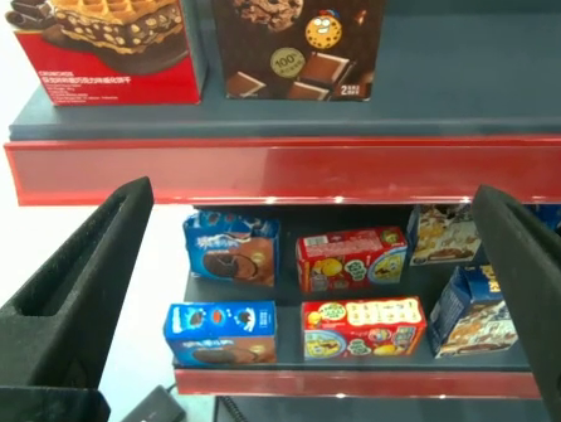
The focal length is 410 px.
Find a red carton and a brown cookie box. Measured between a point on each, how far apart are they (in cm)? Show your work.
Red carton: pixel (352, 258), depth ≈ 56.1 cm
Brown cookie box: pixel (252, 37), depth ≈ 22.0 cm
Offset across the image ≈ 19.0 cm
Depth offset = 56.1 - 22.0 = 34.1 cm
Distance = sqrt(offset across the image^2 + depth offset^2) = sqrt(19.0^2 + 34.1^2) = 39.0 cm
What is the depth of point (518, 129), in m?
0.229
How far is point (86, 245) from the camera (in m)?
0.097
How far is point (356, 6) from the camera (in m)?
0.204
